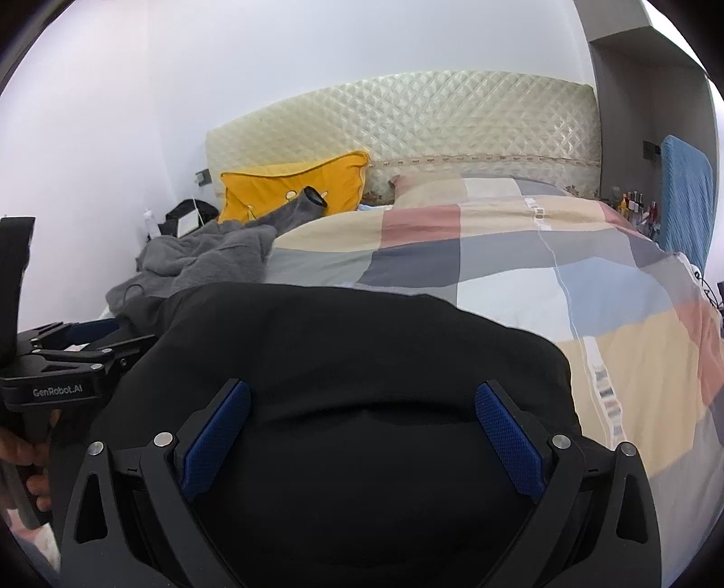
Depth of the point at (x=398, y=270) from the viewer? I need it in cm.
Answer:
approx. 52.2 cm
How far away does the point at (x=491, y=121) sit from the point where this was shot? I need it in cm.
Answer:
approx. 76.3 cm
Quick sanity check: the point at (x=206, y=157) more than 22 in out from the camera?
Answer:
yes
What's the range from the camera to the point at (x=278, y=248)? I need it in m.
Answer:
approx. 0.661 m
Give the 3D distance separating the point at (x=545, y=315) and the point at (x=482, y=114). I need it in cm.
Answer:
approx. 82.9 cm
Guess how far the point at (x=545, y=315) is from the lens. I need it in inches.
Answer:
approx. 13.2 in
